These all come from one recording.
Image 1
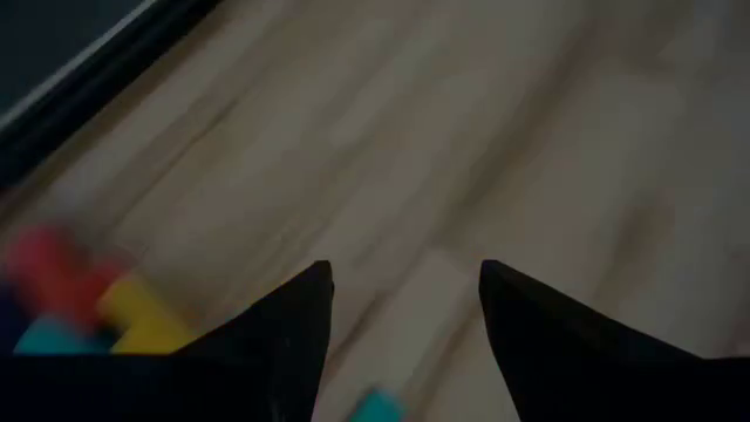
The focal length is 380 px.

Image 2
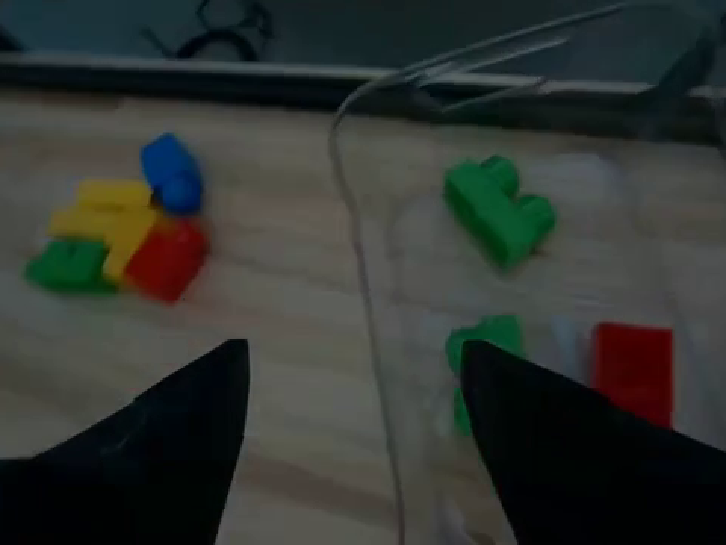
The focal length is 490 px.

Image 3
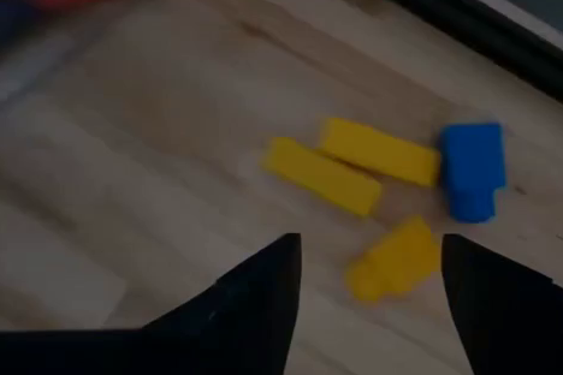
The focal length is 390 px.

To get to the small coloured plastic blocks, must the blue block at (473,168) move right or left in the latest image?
left
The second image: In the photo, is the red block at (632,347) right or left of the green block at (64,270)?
right
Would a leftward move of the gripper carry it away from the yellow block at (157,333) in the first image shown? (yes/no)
no
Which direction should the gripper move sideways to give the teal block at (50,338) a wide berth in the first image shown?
right
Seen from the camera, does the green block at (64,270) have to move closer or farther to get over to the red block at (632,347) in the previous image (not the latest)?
closer
